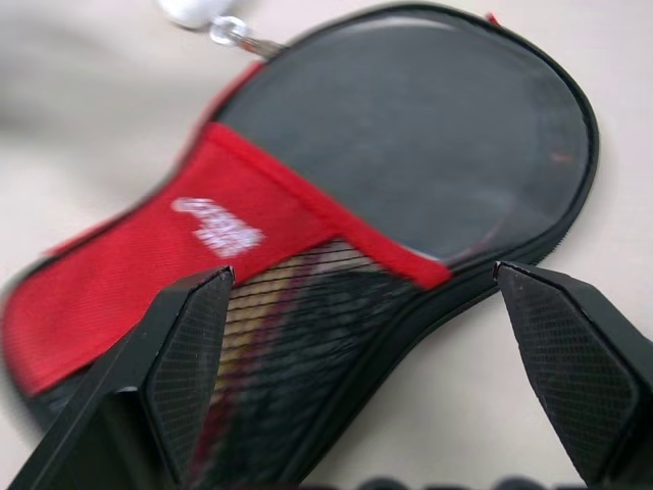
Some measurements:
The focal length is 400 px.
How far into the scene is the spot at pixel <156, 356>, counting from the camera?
approximately 6.2 centimeters
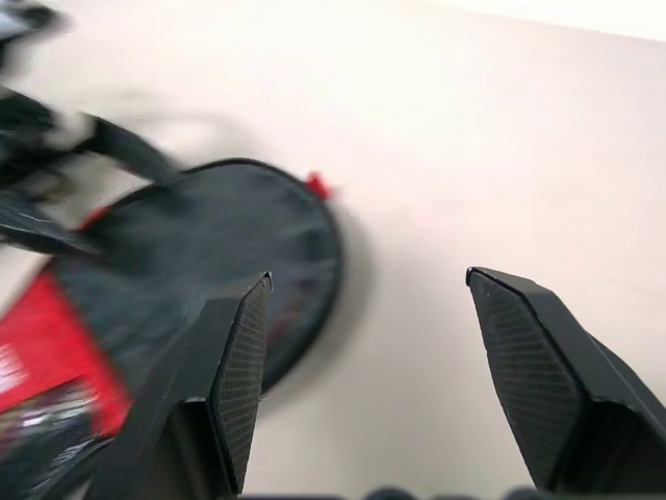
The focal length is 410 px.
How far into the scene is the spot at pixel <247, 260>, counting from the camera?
approximately 21.7 centimeters
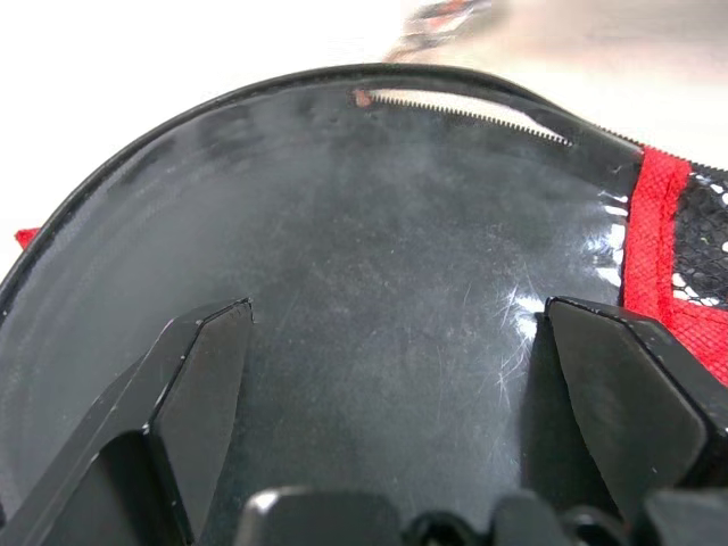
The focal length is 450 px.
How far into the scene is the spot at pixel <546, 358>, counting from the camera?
approximately 9.9 centimeters
